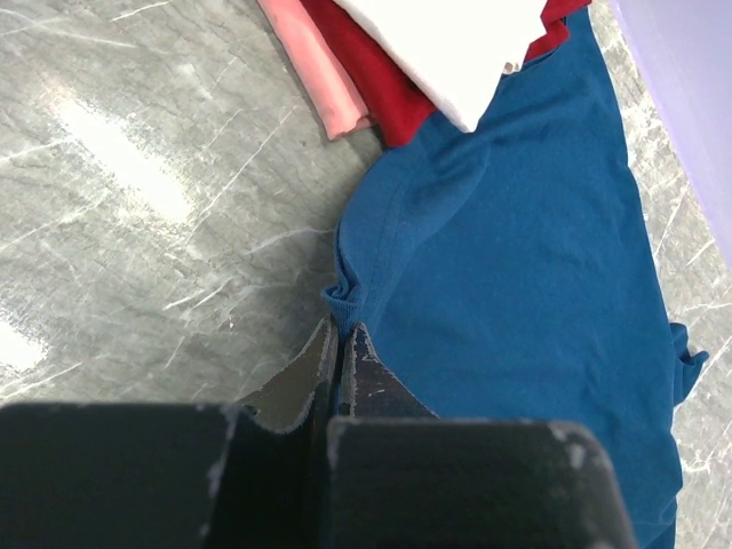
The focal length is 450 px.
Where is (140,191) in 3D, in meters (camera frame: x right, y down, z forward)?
(-0.121, -0.046, 0.241)

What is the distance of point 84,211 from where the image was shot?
0.230m

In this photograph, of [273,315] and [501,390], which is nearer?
[273,315]

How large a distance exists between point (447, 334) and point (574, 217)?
16.4cm

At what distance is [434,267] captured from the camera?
330 millimetres

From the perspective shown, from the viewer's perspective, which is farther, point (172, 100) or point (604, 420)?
point (604, 420)

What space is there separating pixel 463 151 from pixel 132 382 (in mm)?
259

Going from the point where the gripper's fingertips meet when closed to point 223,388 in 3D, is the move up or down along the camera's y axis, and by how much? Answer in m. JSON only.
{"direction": "down", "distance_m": 0.050}

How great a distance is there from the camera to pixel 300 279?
28.9 centimetres

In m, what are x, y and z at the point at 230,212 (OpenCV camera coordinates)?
(-0.079, -0.039, 0.265)

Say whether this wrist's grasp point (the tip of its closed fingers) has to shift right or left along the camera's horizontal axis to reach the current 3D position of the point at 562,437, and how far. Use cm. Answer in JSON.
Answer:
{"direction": "right", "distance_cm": 2.0}

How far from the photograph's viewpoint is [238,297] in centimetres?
27.1

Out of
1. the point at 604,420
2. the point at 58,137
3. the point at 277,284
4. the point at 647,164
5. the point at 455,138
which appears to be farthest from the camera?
the point at 647,164

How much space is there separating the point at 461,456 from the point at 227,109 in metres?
0.267

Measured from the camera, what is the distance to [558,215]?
383 millimetres

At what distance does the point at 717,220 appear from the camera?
20.42 inches

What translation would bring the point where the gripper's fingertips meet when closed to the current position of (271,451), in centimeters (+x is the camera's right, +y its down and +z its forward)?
(-0.3, -0.1, -10.5)

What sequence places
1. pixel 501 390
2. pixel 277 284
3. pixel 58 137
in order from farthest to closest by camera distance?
pixel 501 390 > pixel 277 284 > pixel 58 137

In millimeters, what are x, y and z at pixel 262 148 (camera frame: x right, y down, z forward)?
(-62, -78, 270)

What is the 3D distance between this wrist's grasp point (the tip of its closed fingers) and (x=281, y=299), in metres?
0.143

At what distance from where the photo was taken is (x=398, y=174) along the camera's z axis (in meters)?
0.292

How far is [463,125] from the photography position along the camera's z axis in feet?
0.856

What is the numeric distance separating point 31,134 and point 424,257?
0.240 metres

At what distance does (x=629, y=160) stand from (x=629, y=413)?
250 mm

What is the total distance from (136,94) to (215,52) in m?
0.051

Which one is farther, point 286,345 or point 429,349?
point 429,349

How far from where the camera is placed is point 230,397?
0.274 m
